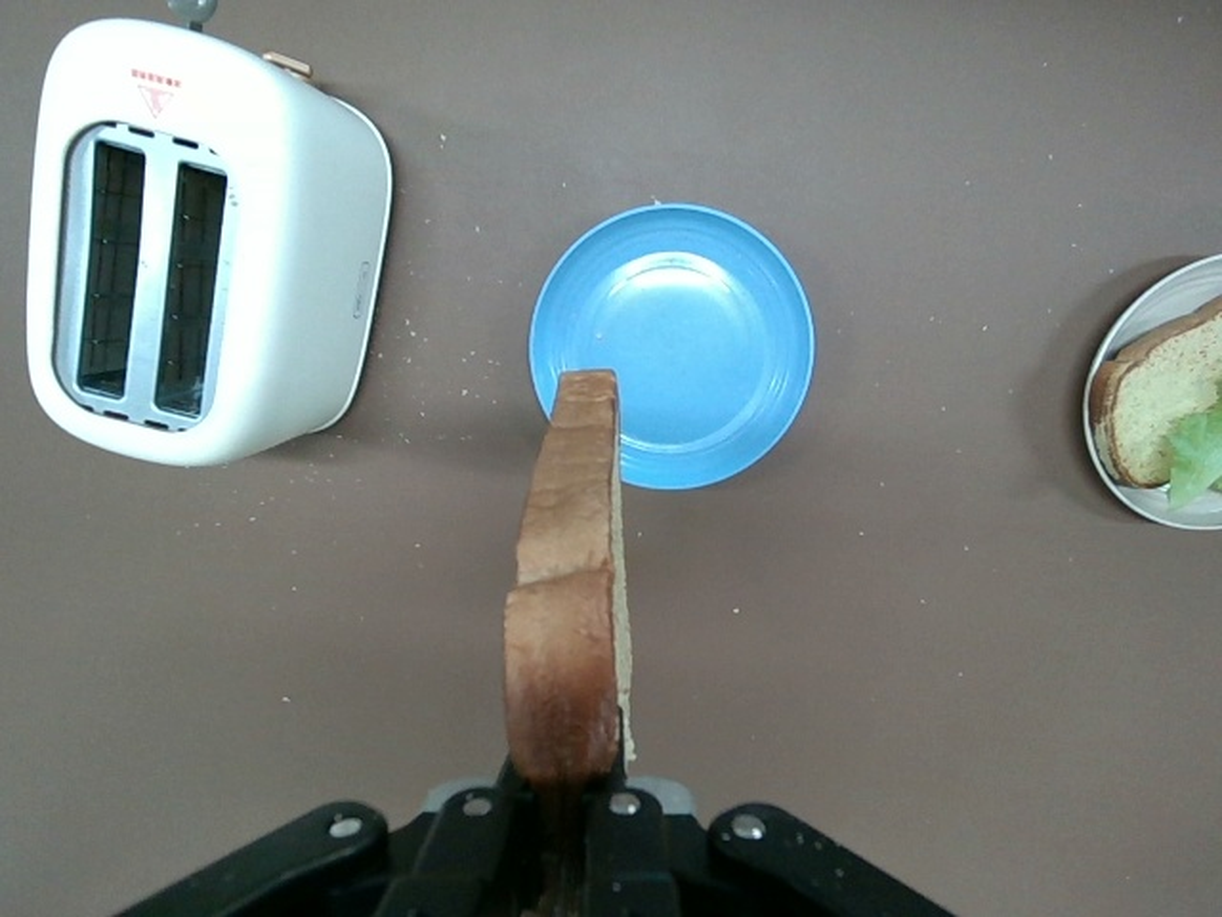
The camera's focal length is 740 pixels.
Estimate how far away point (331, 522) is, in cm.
57.6
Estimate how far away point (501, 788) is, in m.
0.124
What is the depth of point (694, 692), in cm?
60.5
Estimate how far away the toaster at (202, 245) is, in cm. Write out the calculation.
Physical span ≈ 21.5 cm
Opposite edges: (170, 462), (232, 44)
Apparent span = sqrt((232 - 170)^2 + (462 - 44)^2) = 423 px
Depth = focal length * physical span / apparent span = 740 * 21.5 / 423 = 37.6 cm
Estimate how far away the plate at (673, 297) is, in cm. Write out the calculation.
Physical span ≈ 19.6 cm
Opposite edges: (569, 251), (782, 434)
Apparent span = sqrt((782 - 569)^2 + (434 - 251)^2) = 281 px
Depth = focal length * physical span / apparent span = 740 * 19.6 / 281 = 51.6 cm
